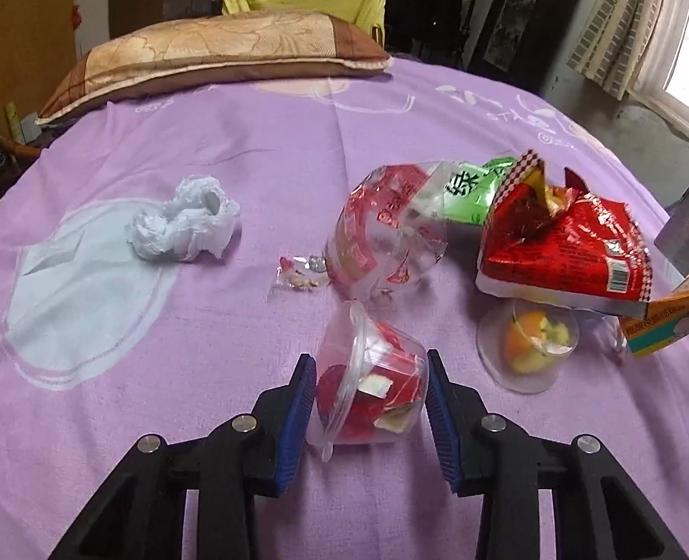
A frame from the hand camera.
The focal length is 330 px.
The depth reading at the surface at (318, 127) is 30 cm.
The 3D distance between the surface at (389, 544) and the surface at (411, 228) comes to 13 cm.
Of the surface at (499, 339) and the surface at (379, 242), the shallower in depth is the surface at (379, 242).
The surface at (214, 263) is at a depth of 17 cm.
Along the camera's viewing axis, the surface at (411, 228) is 13 cm out.
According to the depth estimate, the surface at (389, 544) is 9 cm from the camera.
